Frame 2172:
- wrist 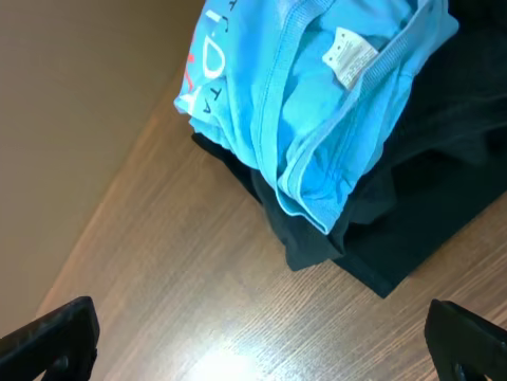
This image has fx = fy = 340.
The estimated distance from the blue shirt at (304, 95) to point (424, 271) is 197 millimeters.
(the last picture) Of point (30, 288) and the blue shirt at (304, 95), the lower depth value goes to the blue shirt at (304, 95).
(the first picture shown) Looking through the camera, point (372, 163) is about 225 millimeters away.
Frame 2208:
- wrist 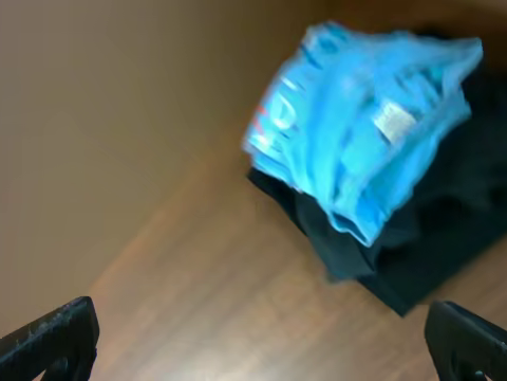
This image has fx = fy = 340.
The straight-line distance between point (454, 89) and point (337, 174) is 127 millimeters.
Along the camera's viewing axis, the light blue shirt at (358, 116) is 321 millimeters out.
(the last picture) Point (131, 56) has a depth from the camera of 463 millimeters.
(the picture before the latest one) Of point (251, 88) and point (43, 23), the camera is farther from point (43, 23).
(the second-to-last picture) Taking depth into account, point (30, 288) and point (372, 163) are 679 millimeters apart.
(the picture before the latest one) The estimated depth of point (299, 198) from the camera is 221 millimeters.
